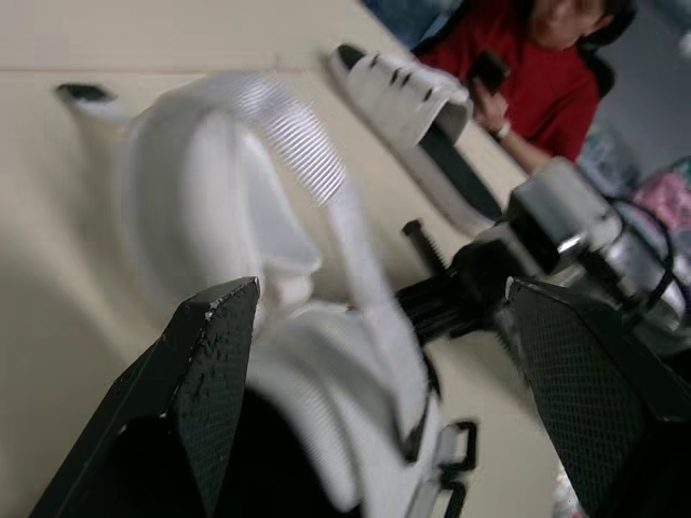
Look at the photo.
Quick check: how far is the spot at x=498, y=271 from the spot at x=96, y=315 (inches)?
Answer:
~7.7 in
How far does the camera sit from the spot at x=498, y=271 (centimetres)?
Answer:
~23.3 cm
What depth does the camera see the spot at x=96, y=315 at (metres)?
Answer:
~0.172 m
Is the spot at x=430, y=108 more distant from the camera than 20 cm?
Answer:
yes
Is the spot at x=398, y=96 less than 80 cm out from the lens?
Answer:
yes
